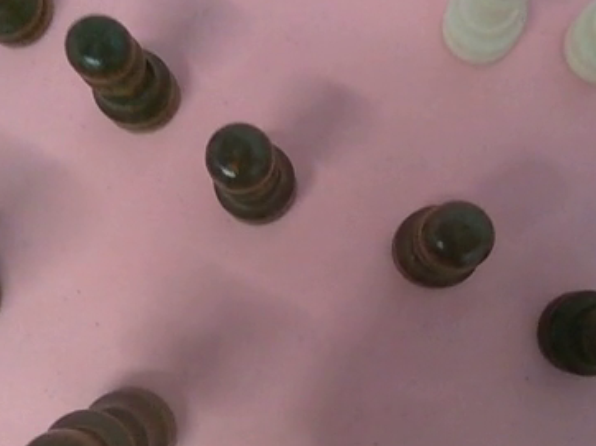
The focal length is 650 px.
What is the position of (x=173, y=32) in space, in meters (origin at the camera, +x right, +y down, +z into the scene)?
(-0.025, -0.038, 0.132)

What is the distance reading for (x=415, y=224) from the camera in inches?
4.40

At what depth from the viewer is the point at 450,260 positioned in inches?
3.90

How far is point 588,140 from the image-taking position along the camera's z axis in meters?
0.126

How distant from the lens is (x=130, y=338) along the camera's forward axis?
12.4 centimetres

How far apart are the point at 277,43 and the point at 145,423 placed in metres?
0.077

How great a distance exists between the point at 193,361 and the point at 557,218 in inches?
2.97

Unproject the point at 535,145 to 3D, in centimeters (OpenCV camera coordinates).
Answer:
(4.6, -1.5, 12.6)

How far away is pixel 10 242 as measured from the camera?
5.03 inches

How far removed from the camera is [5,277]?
0.127 m

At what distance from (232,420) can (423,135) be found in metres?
0.066

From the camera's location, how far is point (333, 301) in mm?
123

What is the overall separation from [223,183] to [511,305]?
6.0cm

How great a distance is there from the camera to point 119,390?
0.119 metres

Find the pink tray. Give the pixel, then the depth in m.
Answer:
(328, 96), 0.129 m
